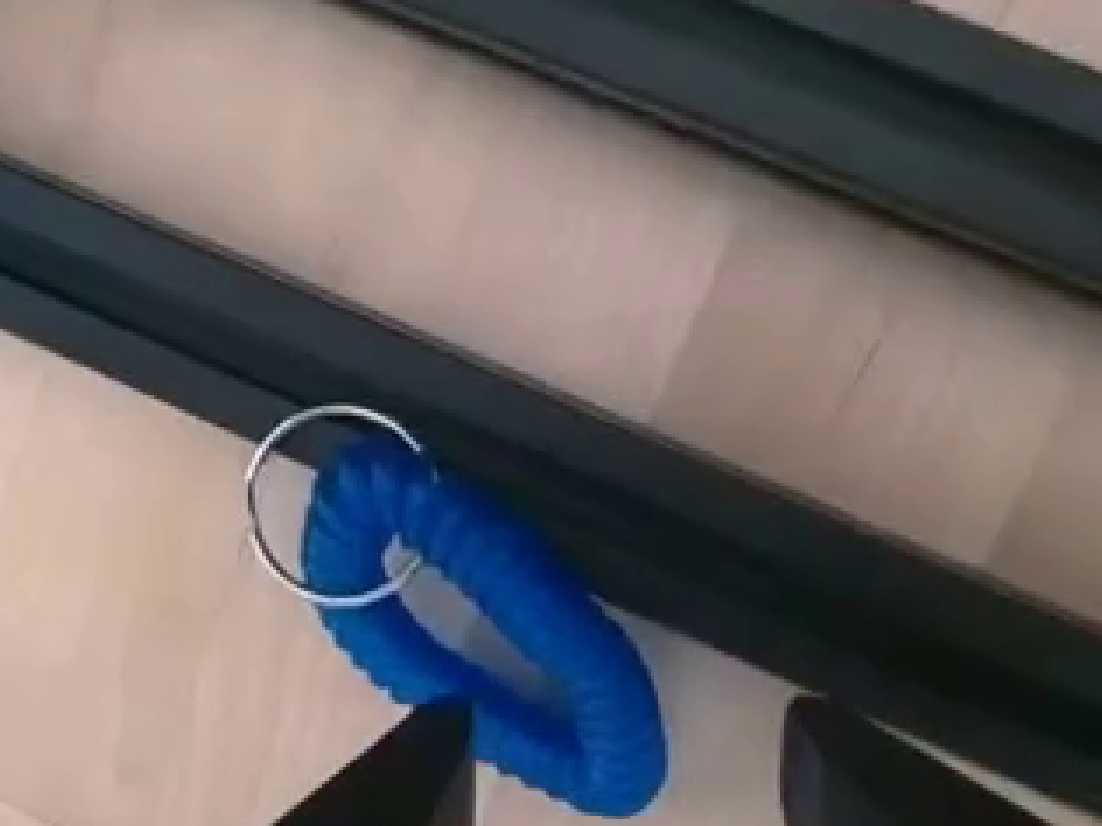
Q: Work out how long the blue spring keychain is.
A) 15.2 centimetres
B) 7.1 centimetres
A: B)
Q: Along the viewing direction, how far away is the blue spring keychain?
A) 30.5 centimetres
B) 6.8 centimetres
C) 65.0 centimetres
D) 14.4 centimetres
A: D)
